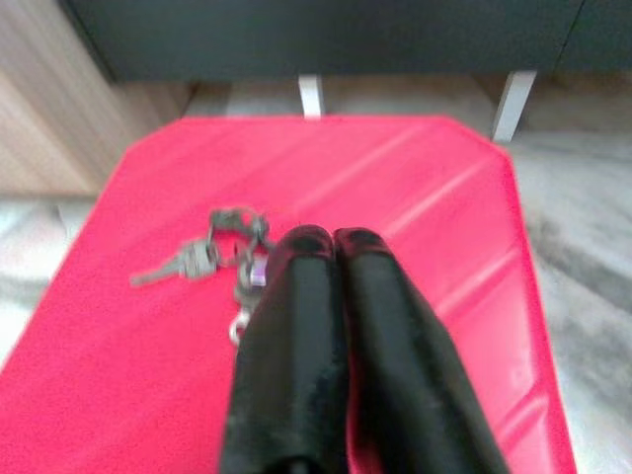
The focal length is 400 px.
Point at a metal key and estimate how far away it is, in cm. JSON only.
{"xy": [194, 262], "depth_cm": 21.7}
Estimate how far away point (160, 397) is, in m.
0.180
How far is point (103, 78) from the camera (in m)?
0.728
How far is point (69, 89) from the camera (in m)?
0.659
